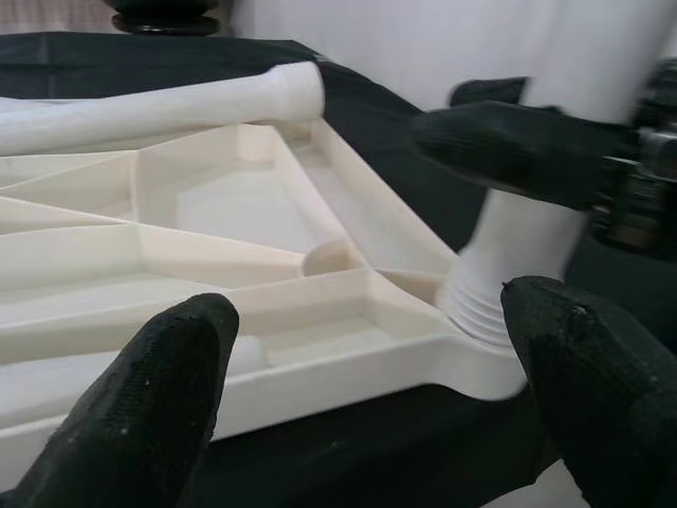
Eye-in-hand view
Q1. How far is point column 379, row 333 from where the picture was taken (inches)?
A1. About 8.6 inches from the camera.

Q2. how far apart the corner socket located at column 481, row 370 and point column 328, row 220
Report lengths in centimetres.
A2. It comes to 12.4 centimetres.

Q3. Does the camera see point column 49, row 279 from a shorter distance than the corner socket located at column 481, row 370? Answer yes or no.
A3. no

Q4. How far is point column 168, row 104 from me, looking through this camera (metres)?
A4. The camera is 0.347 metres from point column 168, row 104.

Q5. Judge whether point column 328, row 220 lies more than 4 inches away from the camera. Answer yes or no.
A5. yes

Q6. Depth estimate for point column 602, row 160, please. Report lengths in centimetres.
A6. Roughly 12.0 centimetres from the viewpoint.

